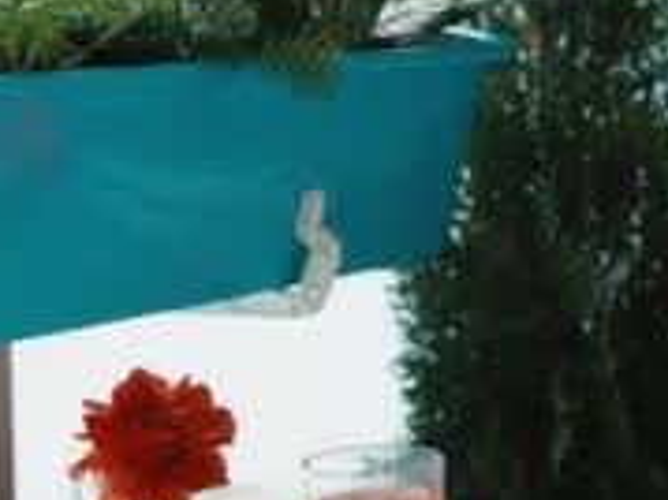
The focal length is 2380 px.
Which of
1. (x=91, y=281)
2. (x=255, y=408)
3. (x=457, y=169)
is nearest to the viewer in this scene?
(x=91, y=281)

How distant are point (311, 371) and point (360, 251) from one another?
477 mm

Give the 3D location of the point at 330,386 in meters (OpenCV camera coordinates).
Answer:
(0.00, 0.12, 2.11)

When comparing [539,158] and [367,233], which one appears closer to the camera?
[367,233]

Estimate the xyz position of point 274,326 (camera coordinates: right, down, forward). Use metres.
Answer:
(-0.05, 0.07, 2.05)

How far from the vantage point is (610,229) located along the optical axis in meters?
1.97

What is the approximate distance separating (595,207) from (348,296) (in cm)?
28

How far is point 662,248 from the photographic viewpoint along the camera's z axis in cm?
200

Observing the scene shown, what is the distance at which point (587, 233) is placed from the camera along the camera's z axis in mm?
1952

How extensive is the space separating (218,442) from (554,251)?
24.6 inches

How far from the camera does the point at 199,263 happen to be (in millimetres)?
1499

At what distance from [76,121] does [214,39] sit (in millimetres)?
121

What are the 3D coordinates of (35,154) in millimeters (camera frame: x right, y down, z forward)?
(-169, -54, 1351)

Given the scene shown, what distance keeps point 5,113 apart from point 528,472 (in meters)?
0.76

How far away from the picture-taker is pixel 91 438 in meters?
1.35

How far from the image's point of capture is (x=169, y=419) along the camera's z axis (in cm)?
134

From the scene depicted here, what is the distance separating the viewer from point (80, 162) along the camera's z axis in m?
1.38

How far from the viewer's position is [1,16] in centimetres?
129

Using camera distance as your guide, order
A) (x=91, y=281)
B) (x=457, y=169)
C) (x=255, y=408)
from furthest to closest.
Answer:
(x=255, y=408) > (x=457, y=169) > (x=91, y=281)

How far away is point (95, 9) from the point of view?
1.33 m

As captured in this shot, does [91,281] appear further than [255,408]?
No

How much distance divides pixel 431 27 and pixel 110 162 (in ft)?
1.13

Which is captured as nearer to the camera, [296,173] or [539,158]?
[296,173]
